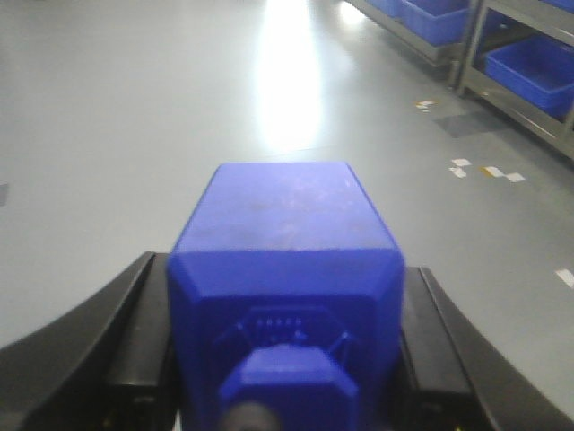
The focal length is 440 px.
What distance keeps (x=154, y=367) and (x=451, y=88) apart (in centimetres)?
252.2

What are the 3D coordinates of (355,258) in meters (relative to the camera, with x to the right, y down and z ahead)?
(0.016, 0.013, 0.089)

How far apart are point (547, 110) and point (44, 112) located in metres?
2.253

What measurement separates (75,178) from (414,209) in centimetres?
132.1

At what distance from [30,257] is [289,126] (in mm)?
1192

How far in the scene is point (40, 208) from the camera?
1621 millimetres

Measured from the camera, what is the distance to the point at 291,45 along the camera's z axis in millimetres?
2821

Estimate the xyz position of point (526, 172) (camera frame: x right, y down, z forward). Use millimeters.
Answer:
(1029, -92, 1832)

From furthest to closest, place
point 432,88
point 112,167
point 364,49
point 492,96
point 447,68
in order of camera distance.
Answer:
point 364,49 > point 447,68 > point 432,88 > point 492,96 > point 112,167

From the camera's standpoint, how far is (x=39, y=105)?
2.182 metres

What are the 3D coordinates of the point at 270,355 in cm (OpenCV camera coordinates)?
(-0.1, 2.8, 7.8)

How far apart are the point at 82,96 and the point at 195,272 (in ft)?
8.005

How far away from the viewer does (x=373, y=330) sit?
0.082 m

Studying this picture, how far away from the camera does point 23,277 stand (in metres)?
1.383

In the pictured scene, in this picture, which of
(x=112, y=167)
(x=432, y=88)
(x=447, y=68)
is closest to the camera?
(x=112, y=167)

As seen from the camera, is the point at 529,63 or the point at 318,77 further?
the point at 318,77

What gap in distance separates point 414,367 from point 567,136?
213.1cm

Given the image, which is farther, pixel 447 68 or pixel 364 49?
pixel 364 49

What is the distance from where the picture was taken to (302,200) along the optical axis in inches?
4.50

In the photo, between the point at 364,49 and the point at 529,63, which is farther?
the point at 364,49

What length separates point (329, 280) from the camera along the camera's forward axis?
85 mm

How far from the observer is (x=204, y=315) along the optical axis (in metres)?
0.081

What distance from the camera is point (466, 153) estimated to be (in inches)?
76.05
